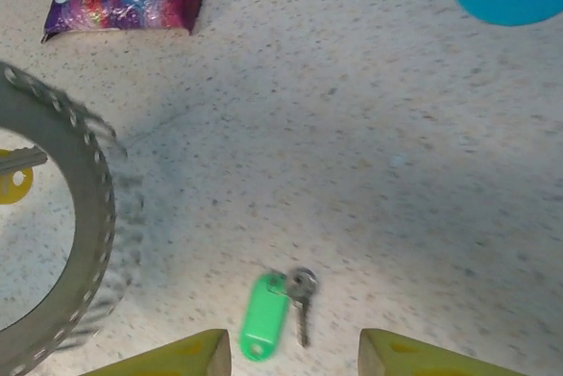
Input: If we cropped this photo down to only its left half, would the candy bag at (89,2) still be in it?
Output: yes
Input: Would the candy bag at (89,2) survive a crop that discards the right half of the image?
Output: yes
